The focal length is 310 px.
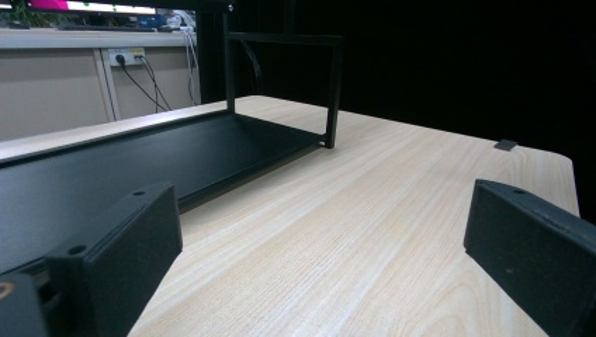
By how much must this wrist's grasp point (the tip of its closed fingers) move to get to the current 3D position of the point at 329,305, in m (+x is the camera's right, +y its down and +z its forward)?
(0.009, 0.074, 0.069)

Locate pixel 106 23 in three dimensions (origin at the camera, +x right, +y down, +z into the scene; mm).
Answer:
(-1037, -793, 1640)

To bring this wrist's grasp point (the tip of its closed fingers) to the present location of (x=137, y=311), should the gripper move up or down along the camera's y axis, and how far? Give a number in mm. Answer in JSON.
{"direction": "down", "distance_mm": 26}

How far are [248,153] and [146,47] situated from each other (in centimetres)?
145.1

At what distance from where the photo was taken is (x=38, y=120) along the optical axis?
4.184 feet

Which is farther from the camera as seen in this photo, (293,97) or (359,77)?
(293,97)

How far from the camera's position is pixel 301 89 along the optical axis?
133.1 cm

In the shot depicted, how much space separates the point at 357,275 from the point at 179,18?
2.013 metres

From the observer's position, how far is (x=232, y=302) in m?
0.182

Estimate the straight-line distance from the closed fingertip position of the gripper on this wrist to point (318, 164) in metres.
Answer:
0.261

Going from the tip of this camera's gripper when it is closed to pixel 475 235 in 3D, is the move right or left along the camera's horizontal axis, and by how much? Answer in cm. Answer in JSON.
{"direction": "right", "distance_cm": 4.4}

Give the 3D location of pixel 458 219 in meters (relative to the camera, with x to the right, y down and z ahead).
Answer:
(0.144, 0.045, 0.271)

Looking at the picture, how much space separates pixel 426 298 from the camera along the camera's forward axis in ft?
0.617

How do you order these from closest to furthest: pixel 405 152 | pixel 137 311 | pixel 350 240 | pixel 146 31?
pixel 137 311, pixel 350 240, pixel 405 152, pixel 146 31

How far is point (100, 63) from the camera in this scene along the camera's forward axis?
1.374 m

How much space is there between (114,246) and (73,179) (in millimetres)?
297

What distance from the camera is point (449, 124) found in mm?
1043

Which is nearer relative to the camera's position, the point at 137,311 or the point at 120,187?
the point at 137,311

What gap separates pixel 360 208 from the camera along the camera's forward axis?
0.285 m

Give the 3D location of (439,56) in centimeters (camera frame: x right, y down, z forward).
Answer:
(46.6, -37.1, 100.1)

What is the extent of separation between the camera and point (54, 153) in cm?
34.3

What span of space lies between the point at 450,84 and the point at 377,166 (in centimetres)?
79.9

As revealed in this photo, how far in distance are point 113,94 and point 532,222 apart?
5.562 feet

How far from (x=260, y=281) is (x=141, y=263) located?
0.442 feet

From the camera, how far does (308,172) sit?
354 millimetres

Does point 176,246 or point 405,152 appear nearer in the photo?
point 176,246

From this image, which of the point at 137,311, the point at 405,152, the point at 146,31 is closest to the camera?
the point at 137,311
